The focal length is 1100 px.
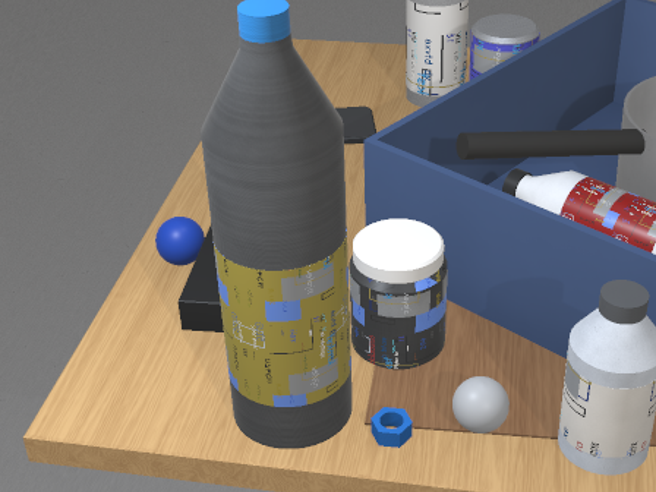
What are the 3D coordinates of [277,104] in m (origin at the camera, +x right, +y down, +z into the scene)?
(-0.029, -0.082, 0.641)

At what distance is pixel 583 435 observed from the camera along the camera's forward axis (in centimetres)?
73.1

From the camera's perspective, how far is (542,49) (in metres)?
1.035

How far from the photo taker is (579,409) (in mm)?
724

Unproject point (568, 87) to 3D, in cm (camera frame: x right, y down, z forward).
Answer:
(24.1, -15.9, 110.1)

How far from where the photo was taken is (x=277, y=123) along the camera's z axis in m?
0.643

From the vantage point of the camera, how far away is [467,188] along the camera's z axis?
83.5 centimetres

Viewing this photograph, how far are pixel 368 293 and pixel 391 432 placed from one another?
103mm

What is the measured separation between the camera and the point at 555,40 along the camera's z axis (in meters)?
1.047

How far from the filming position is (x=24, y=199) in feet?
8.124

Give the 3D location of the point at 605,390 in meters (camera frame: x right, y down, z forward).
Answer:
(0.177, 0.092, 0.701)

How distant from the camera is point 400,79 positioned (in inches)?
49.41

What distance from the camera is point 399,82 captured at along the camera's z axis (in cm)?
124.9

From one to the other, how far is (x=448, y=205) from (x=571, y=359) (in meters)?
0.189
